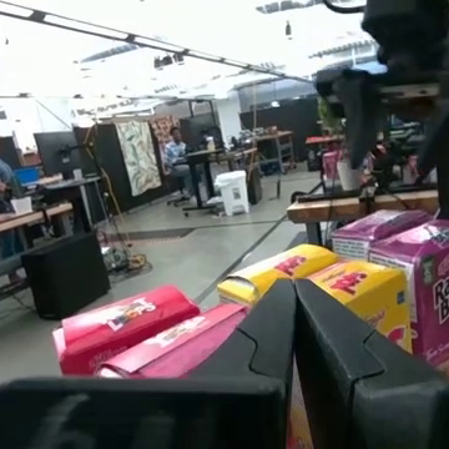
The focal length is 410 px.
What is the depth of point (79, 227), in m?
3.936
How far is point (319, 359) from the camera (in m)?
0.076
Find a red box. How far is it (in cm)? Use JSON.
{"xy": [100, 332], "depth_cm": 20.3}
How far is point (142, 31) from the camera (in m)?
5.208
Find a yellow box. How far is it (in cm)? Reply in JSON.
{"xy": [304, 260], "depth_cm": 24.7}
